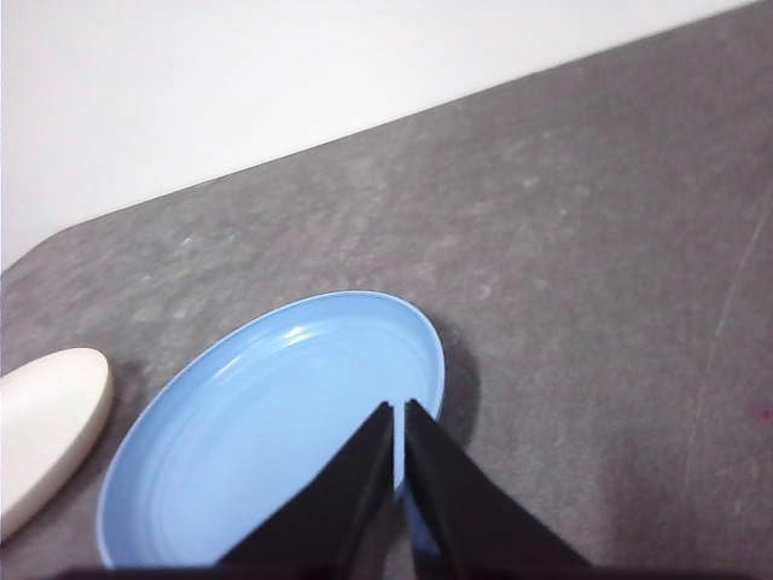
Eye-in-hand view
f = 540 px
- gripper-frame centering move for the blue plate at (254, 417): Left by 8.8cm / down by 12.3cm.
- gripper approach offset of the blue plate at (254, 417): 17.9cm.
